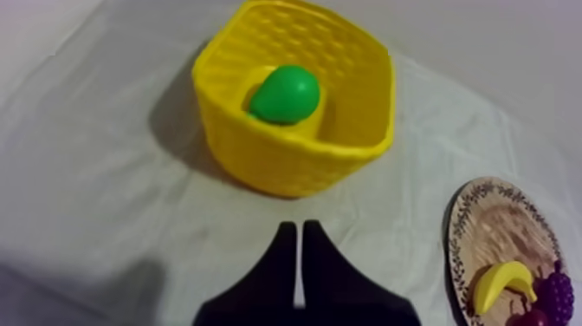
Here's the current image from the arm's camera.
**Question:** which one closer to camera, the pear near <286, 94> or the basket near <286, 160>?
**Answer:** basket

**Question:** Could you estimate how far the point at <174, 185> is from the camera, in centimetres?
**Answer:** 32.5

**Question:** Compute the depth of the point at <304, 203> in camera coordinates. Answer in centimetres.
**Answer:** 36.4

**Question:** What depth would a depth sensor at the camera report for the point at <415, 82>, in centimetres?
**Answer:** 58.0

